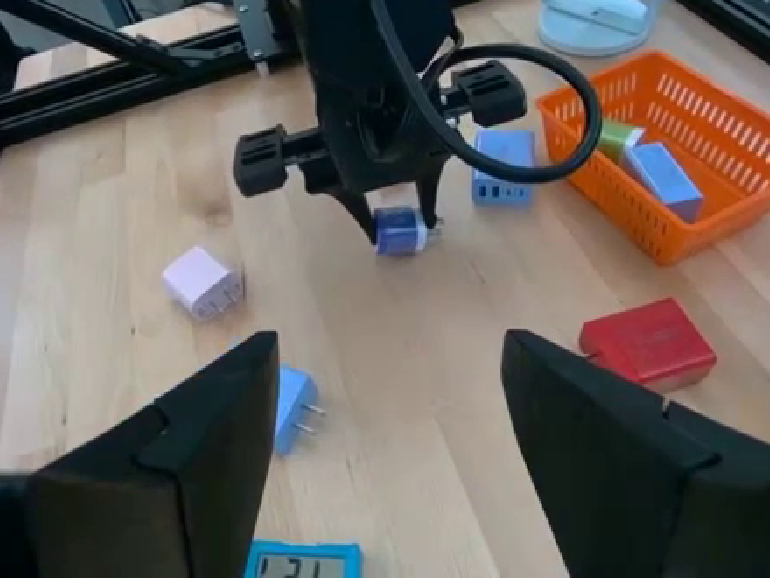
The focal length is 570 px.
Question: What's the remaining forward stroke to the orange bin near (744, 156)?
Answer: 29.9 cm

Question: What is the fingertip distance to the blue plug near (298, 396)?
Answer: 24.3 cm

Question: How far is the blue block near (651, 165) from the end effector fingertips?
Answer: 33.9 cm

Question: The orange bin on the left side of the tool? Write 1 for yes and 0 for no.
Answer: 0

